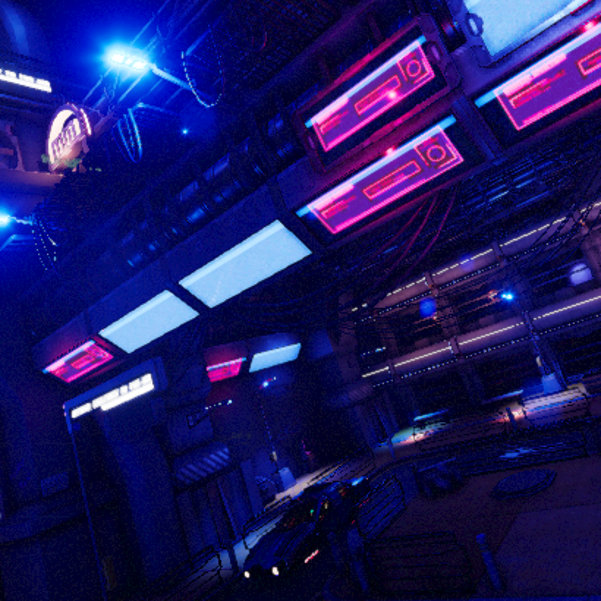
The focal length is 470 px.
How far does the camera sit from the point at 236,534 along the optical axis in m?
21.6

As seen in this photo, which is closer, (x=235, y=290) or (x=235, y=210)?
(x=235, y=210)

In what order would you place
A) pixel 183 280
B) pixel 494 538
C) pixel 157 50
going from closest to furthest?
pixel 494 538 → pixel 183 280 → pixel 157 50

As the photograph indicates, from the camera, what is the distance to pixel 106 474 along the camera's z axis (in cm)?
2190

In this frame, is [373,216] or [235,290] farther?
[235,290]

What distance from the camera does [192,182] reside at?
14.3 m

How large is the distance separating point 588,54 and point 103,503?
73.0 feet

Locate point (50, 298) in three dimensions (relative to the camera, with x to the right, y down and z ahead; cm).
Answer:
(-963, -25, 2005)

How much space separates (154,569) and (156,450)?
414cm

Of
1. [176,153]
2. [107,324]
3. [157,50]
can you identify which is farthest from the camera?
[157,50]

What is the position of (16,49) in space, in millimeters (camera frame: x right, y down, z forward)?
(-17683, -16084, 30847)

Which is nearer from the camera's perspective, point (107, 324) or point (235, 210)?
point (235, 210)

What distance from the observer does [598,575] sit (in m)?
9.01

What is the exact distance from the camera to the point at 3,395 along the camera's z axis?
69.3 feet

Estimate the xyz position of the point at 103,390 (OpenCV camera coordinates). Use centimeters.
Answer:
(-560, 251, 1494)

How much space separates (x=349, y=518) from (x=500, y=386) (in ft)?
51.8

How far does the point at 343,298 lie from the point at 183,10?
749 inches

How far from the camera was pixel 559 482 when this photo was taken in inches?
544

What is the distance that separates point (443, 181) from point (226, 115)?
6.15 meters

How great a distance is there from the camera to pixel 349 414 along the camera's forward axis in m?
30.6

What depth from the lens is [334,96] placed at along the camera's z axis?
974cm

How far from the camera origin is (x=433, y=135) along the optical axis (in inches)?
360

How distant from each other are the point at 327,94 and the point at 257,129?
2.63 metres
